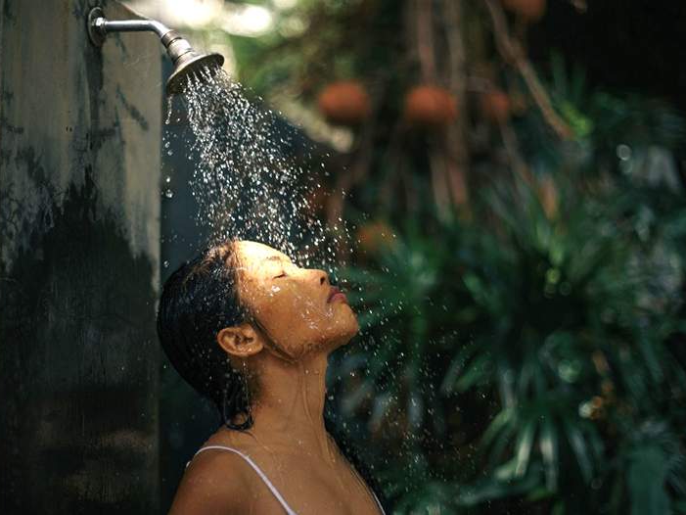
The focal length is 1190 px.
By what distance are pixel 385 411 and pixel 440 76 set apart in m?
1.28

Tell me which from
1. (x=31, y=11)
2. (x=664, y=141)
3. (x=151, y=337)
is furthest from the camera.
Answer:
(x=664, y=141)

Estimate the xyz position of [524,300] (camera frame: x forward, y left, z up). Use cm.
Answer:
(347, -53, -12)

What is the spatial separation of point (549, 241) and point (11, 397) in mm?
2265

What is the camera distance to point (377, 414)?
3230 millimetres

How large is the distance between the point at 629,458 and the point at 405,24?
1.79 metres

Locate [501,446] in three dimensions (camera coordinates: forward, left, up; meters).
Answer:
(3.23, -0.43, -0.51)

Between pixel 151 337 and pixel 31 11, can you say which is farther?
pixel 151 337

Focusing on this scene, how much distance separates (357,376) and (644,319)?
88cm

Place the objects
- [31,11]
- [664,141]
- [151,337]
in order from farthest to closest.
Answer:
[664,141]
[151,337]
[31,11]

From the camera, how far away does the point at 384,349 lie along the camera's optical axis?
3515 millimetres

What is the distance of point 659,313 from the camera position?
141 inches

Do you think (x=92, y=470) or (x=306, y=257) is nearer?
(x=92, y=470)

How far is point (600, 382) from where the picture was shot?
3.43 metres

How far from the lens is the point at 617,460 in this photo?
321 cm

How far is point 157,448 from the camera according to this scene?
6.52 feet

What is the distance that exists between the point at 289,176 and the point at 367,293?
22.3 inches

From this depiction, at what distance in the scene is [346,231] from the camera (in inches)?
156

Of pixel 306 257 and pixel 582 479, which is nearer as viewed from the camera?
pixel 306 257

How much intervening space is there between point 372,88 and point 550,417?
152cm

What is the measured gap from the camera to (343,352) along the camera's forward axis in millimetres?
3535

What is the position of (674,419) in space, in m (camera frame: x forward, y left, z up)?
(3.43, -0.95, -0.47)

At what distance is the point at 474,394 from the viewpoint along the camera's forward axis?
3599 millimetres
